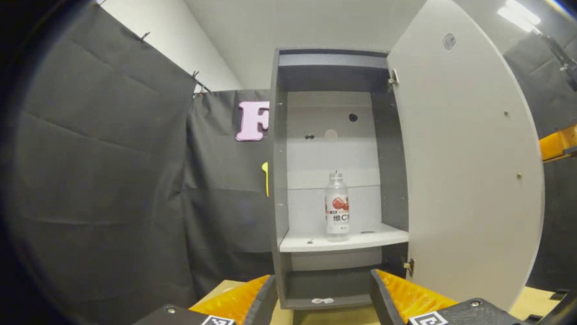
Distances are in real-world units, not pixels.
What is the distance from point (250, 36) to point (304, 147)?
105.05 inches

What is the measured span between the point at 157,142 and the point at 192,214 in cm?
54.7

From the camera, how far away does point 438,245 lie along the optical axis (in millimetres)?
323

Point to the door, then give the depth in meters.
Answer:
(466,157), 0.259 meters

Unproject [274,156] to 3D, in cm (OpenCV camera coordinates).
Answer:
(-3.7, -1.7, 52.4)

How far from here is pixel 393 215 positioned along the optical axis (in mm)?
609

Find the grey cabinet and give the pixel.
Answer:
(279, 157)

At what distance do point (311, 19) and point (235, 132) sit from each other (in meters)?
2.05

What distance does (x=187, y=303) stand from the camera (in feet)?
2.90

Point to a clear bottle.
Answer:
(337, 202)

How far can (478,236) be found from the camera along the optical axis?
0.21 meters

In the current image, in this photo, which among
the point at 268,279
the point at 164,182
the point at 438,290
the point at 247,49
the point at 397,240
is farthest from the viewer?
the point at 247,49

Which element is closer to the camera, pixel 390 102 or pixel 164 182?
pixel 390 102

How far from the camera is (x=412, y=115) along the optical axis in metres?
0.45

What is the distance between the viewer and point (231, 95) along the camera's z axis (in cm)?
157.3

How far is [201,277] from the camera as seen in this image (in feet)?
3.58

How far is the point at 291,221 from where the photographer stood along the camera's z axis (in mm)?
773

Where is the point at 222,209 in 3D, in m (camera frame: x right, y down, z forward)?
(-0.420, 0.326, 1.222)

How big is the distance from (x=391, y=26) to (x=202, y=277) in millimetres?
3577
